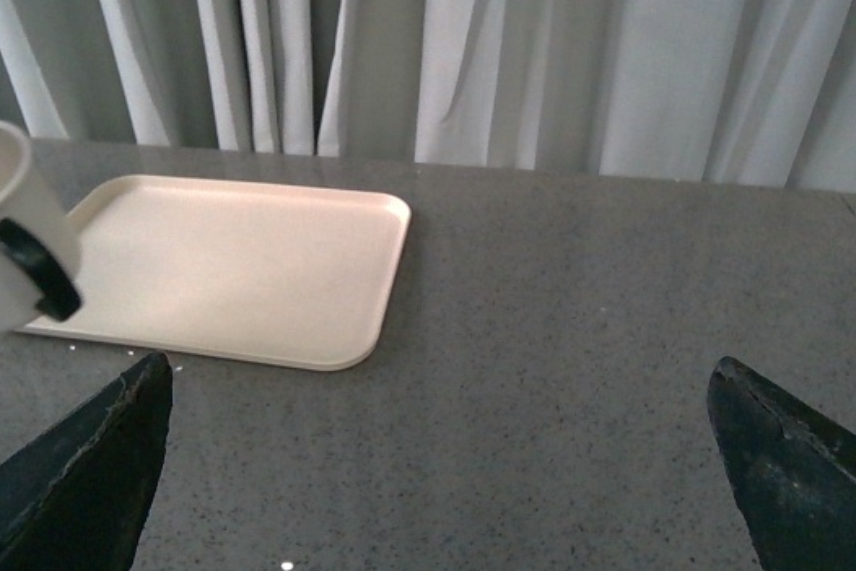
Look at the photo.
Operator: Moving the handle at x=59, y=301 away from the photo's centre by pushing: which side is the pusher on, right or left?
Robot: Right
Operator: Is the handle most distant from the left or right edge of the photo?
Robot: Right
